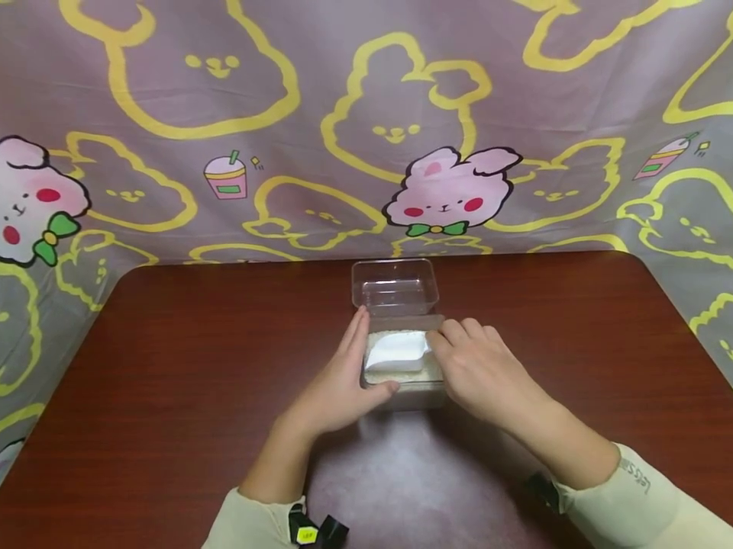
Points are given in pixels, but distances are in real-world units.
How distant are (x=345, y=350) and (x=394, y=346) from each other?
67 millimetres

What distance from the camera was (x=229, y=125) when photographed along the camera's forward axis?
1.419ft

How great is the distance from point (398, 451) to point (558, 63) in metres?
0.533

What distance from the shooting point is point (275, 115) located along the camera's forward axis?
0.414 meters

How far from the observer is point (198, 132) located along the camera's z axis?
432 millimetres

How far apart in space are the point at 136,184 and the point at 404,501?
57.8 cm

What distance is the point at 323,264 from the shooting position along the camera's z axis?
2.381ft

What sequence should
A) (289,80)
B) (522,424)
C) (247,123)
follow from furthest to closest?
1. (247,123)
2. (289,80)
3. (522,424)

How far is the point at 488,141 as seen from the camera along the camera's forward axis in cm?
45.8

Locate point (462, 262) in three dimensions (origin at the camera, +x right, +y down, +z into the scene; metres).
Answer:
(0.192, -0.027, 0.717)

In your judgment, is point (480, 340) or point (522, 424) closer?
point (522, 424)

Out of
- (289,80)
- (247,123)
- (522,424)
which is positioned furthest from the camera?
(247,123)

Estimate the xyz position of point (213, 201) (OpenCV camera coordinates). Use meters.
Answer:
(-0.225, -0.119, 0.532)

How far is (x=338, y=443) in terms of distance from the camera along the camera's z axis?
0.487 m

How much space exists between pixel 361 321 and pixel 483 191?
278 mm

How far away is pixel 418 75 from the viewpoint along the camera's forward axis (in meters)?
0.383

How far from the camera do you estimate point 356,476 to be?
456 mm

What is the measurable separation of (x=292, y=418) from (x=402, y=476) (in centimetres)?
18.5

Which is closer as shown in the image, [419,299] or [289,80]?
[289,80]

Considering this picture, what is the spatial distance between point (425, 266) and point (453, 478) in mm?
349

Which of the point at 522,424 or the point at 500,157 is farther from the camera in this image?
the point at 500,157

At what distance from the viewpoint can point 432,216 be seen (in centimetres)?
55.5

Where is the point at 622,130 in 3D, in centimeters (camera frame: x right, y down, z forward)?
(30.8, -19.2, 43.0)
